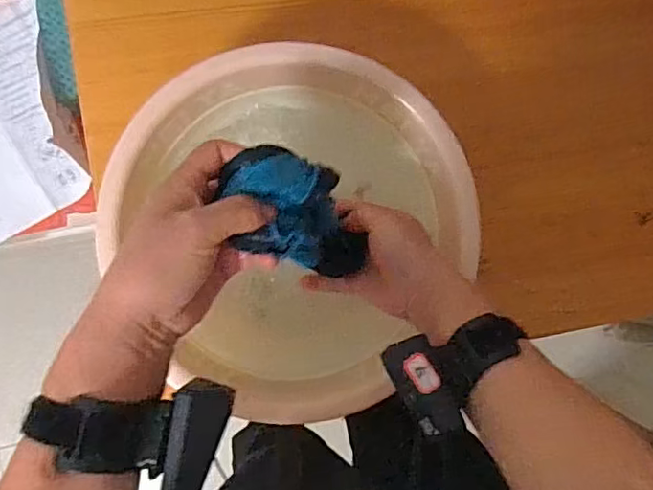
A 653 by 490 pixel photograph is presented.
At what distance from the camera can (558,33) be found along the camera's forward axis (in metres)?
0.643

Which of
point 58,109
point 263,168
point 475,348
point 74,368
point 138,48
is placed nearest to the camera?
point 74,368

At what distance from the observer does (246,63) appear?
0.486m

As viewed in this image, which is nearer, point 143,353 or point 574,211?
point 143,353

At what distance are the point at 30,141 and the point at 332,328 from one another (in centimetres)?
55.5

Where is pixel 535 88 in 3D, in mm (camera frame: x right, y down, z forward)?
(245, -183, 646)

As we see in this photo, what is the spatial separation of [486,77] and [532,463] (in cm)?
45.3

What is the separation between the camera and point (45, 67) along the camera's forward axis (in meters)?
0.736

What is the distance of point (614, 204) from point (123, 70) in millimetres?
552

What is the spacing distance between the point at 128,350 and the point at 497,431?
23.8cm

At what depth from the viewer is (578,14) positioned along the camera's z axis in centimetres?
63.8

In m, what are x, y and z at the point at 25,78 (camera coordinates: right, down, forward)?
(-0.438, -0.243, 0.837)

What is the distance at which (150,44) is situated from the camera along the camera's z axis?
596 mm

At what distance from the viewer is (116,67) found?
58.9cm

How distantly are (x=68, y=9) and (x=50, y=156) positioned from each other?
0.319m

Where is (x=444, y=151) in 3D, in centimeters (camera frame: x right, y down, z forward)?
(10.4, -8.2, 49.2)

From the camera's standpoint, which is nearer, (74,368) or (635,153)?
(74,368)

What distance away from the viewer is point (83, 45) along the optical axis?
579 mm

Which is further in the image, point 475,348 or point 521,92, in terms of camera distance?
point 521,92

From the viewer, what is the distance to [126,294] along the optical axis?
12.32 inches

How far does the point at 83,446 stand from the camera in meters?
0.300

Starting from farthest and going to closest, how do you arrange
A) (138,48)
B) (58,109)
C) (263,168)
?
(58,109) → (138,48) → (263,168)

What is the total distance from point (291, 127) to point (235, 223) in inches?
9.59
